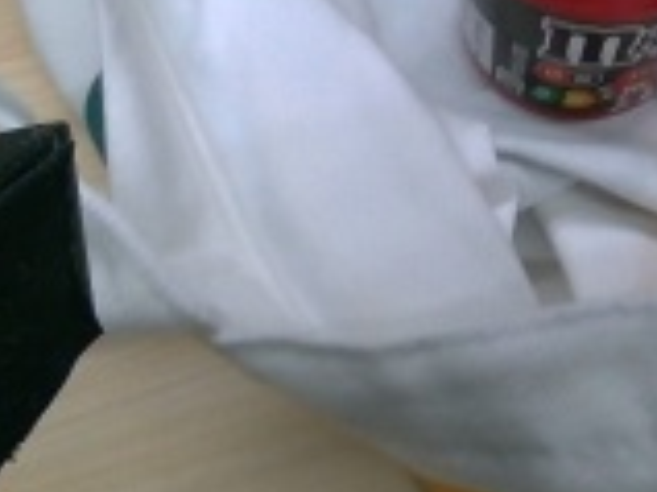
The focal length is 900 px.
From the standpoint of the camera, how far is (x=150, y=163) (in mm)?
178

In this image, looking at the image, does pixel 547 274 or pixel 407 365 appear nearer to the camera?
pixel 407 365

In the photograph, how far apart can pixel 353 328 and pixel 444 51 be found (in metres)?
0.11

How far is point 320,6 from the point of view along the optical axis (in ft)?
0.65

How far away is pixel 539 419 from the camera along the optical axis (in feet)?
0.45

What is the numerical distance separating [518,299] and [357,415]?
4.5cm

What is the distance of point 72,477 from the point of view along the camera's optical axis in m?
0.24

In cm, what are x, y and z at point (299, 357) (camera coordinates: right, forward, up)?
(-0.4, 14.5, -1.7)

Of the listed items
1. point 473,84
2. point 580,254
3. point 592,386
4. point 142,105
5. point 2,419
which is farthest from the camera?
point 473,84

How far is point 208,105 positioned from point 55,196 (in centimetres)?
10.7

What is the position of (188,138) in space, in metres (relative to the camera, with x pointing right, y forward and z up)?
(-0.028, 0.190, 0.023)

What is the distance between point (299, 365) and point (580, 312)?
45 mm

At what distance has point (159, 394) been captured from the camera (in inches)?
9.58

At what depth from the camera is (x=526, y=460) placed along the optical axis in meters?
0.14

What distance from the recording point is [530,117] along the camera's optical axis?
238 millimetres

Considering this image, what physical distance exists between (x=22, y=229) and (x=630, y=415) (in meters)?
0.09

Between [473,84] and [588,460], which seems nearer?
[588,460]

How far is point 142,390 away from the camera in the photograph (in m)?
0.24

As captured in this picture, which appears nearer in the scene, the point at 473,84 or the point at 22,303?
the point at 22,303

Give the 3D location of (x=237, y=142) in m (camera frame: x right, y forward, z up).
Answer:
(-0.018, 0.188, 0.022)

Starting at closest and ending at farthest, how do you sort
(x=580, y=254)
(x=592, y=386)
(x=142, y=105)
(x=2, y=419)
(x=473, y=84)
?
(x=2, y=419) → (x=592, y=386) → (x=142, y=105) → (x=580, y=254) → (x=473, y=84)

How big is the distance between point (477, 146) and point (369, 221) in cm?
3.2

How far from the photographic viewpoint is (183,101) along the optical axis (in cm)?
19.5
